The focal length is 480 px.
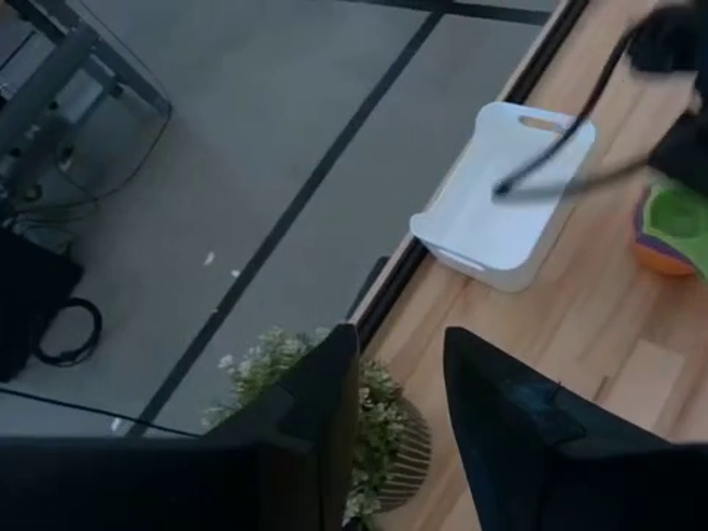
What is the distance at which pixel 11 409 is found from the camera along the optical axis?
210.6 centimetres

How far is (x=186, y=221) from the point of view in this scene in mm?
2187

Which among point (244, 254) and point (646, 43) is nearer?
point (646, 43)

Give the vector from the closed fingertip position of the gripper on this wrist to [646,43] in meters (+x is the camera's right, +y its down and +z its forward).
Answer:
(0.182, -0.168, 0.202)

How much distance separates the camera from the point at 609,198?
0.536m

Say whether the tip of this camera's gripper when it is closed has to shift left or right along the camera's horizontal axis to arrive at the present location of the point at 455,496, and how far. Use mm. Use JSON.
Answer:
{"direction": "right", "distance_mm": 87}

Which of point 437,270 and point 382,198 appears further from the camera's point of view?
point 382,198

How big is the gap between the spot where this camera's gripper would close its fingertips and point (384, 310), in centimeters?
47.8

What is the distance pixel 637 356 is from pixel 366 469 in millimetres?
298

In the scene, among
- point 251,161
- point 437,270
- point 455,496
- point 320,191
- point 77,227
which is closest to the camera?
point 455,496

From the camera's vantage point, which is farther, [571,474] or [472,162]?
[472,162]

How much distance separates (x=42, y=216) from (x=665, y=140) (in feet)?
10.069

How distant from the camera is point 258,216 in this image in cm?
202.2

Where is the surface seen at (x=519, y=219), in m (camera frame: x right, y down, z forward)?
(0.199, -0.055, 0.566)

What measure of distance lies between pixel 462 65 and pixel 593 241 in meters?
1.606

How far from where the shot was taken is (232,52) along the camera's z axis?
2.689 metres

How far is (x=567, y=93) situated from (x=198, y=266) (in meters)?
1.708

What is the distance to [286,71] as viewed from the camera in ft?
7.897

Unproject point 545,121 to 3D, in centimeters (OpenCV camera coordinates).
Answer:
(22.4, -16.9, 55.3)

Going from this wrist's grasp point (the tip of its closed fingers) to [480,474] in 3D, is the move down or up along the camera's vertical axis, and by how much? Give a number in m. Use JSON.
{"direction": "down", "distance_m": 0.017}

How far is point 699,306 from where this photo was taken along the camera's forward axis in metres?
0.452

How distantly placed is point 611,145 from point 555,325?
0.239 meters

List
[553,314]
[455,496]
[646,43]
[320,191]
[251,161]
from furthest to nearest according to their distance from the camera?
1. [251,161]
2. [320,191]
3. [553,314]
4. [455,496]
5. [646,43]

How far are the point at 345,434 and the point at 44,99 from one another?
275.9cm

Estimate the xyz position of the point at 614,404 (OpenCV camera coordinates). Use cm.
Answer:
(24.9, 13.3, 44.6)

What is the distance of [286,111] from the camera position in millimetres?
2260

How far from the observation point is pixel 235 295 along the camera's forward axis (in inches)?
73.90
